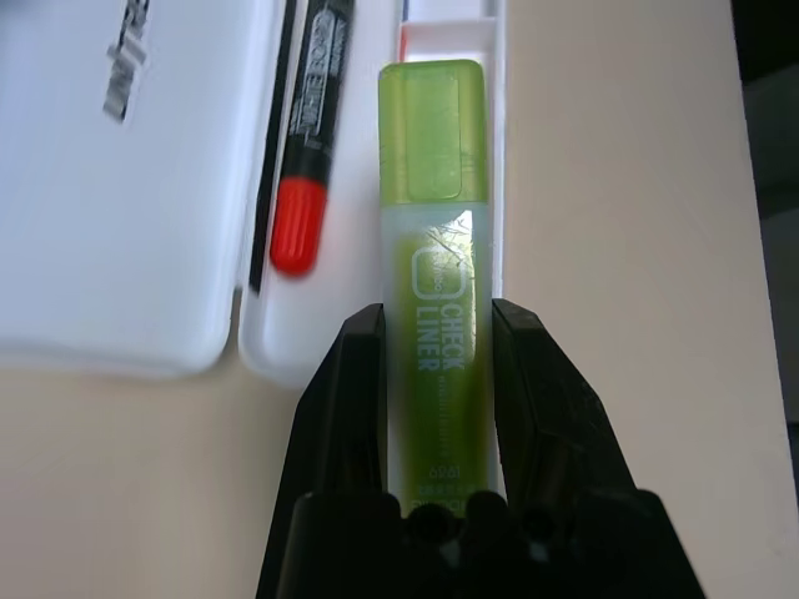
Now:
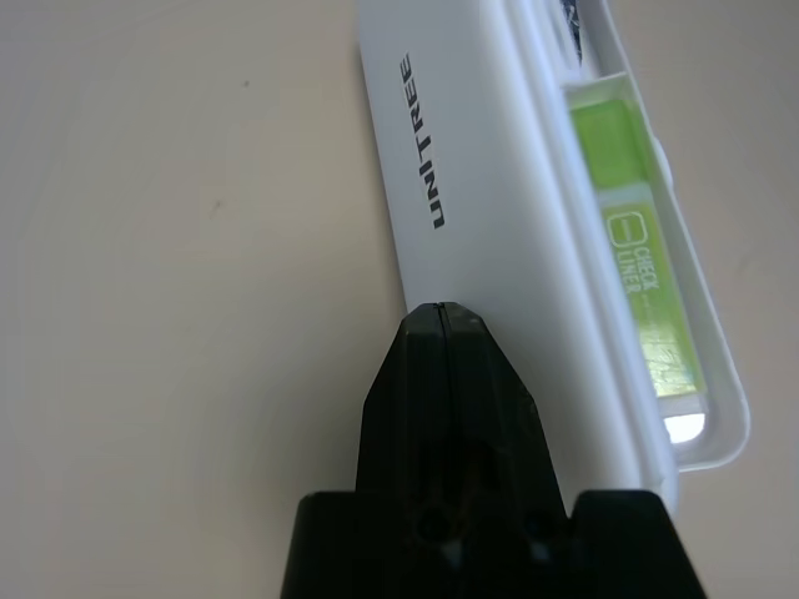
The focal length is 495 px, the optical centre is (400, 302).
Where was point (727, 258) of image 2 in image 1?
[539, 215]
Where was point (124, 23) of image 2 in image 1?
out of view
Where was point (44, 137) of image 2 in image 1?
out of view
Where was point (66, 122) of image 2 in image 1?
out of view
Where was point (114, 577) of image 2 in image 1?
out of view
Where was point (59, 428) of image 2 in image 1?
out of view
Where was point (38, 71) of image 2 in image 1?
out of view
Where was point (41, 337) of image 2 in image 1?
out of view
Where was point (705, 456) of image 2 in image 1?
hidden
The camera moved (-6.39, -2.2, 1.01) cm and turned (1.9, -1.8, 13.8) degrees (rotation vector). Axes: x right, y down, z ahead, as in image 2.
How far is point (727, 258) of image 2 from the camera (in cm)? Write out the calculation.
Match in image 1: (539, 215)
Lens distortion: small
With the camera's turn undone = (539, 215) rotated by (-1.9, 1.8, -13.8) degrees = (532, 198)
Shift in x = 532 − 727 = -195 px
Pixels from centre = 532 − 400 = 132 px
Depth = (focal length × move right − pixels from centre × move ahead) / shift = (495 × (-6.39) − 132 × 1.01) / (-195) = (-3163.05 − 133.32) / (-195) = -3296.37 / (-195) = 16.9 cm
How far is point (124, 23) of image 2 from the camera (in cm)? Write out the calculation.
Match in image 1: out of view, so can't triangulate
Estimated depth ≈ 24.3 cm
